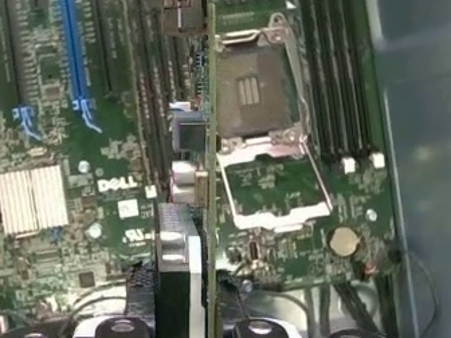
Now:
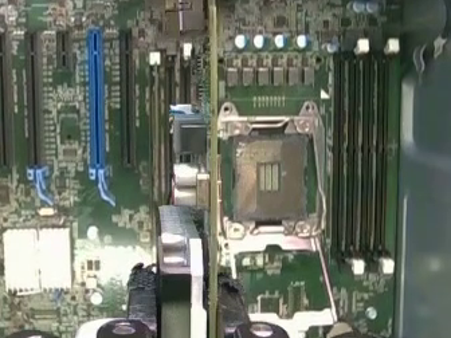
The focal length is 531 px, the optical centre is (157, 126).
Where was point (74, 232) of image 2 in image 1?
[66, 169]
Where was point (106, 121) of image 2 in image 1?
[84, 56]
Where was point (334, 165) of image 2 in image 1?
[311, 72]
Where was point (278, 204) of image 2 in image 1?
[262, 116]
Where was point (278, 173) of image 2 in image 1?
[257, 86]
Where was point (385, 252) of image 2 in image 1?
[374, 149]
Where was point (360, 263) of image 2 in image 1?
[350, 161]
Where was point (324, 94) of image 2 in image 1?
[290, 4]
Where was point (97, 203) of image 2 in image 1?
[85, 135]
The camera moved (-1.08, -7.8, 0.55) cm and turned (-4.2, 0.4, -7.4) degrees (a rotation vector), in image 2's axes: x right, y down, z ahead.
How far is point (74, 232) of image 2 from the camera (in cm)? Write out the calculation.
Same point in image 1: (66, 169)
Lens distortion: small
Corrected for the turn = (66, 169) rotated by (4.2, -0.4, 7.4) degrees = (60, 118)
Shift in y = 118 - 232 = -114 px
Pixels from centre = 118 - 126 = -8 px
Depth = (focal length × move down - pixels from centre × move ahead) / shift = (531 × (-7.8) - (-8) × 0.55) / (-114) = (-4141.8 - (-4.4)) / (-114) = -4137.4 / (-114) = 36.3 cm
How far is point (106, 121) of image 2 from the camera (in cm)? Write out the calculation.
Same point in image 1: (84, 56)
Lens distortion: small
Corrected for the turn = (84, 56) rotated by (4.2, -0.4, 7.4) degrees = (92, 7)
Shift in y = 7 - 121 = -114 px
Pixels from centre = 7 - 126 = -119 px
Depth = (focal length × move down - pixels from centre × move ahead) / shift = (531 × (-7.8) - (-119) × 0.55) / (-114) = (-4141.8 - (-65.45)) / (-114) = -4076.35 / (-114) = 35.8 cm
